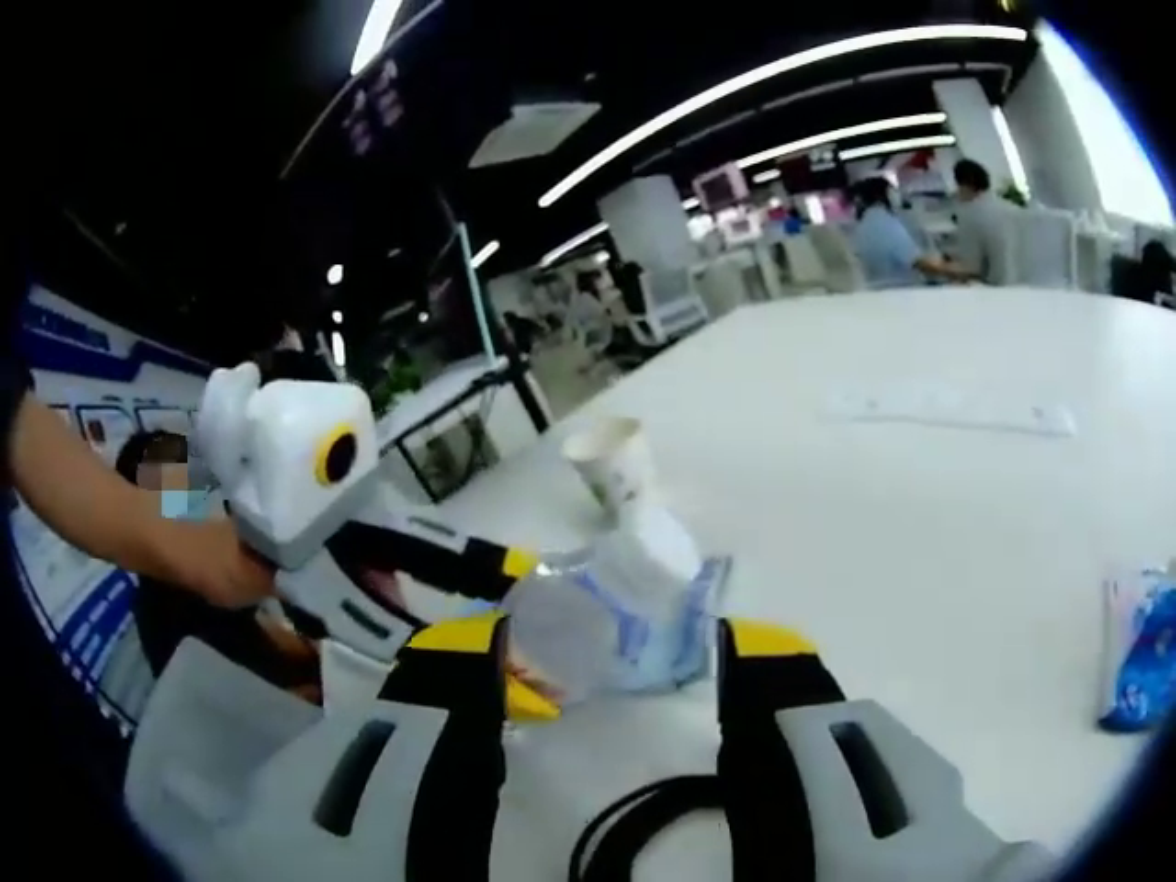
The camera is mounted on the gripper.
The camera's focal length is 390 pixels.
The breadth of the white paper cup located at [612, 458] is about 6.0cm.
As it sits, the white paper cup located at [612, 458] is 8.1cm tall.
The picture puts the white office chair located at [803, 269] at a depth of 412.0cm.
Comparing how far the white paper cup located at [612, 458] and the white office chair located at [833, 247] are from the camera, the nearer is the white paper cup.
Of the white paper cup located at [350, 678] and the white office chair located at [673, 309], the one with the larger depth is the white office chair.
